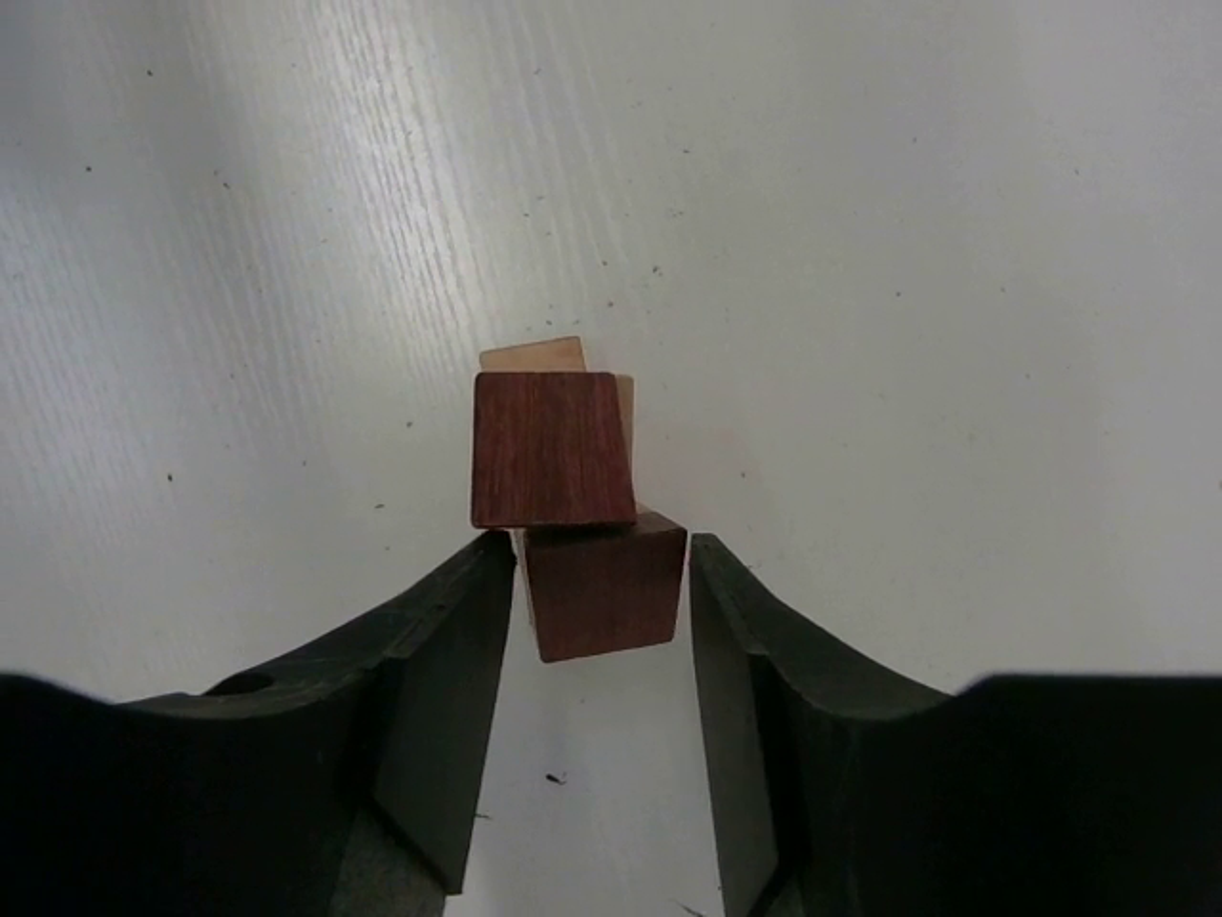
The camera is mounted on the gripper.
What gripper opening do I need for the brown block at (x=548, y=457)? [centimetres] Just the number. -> 2.9
